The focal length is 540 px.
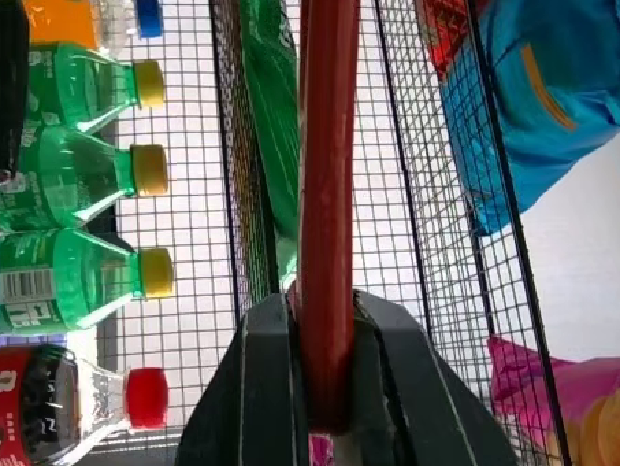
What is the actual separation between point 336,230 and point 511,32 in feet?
0.96

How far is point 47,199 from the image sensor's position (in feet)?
0.98

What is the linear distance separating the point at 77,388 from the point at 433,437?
0.23m

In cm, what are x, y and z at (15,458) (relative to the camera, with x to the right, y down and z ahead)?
(-12.5, 9.6, 21.6)

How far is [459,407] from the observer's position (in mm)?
67

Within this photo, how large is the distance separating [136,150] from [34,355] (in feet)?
0.47

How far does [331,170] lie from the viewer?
7.3 cm

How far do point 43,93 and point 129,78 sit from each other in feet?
0.20

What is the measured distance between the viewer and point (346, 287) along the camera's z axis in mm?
73

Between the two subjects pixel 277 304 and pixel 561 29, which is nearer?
pixel 277 304

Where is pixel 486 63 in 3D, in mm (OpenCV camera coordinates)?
(104, -100, 338)

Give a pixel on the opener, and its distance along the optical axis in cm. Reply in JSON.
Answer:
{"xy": [327, 166], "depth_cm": 7.3}

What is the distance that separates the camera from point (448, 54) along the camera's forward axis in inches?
15.50

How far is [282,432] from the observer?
0.06m

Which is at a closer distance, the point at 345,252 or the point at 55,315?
the point at 345,252

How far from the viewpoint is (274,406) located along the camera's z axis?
0.212ft

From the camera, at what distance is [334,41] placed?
74 millimetres

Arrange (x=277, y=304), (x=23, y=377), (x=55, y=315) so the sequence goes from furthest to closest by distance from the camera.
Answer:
(x=55, y=315) > (x=23, y=377) > (x=277, y=304)
